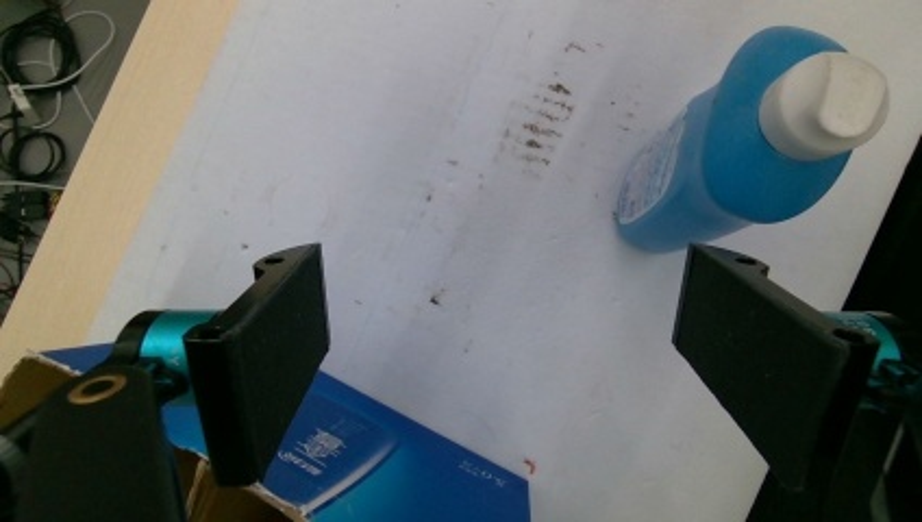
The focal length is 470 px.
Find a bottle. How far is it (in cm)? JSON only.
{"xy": [746, 159], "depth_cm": 17.4}
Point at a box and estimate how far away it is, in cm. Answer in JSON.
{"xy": [364, 466], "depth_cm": 24.4}
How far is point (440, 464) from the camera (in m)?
0.290
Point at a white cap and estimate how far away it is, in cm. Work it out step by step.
Location: (825, 105)
Edges: (802, 61), (845, 149)
Size in the image = sqrt((845 - 802)**2 + (149 - 61)**2) = 98 px
Real size ~ 3.1 cm
Distance = focal length * real size / size in the image = 470 * 3.1 / 98 = 14.9 cm
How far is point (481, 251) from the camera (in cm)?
34.5
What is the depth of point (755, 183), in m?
0.176
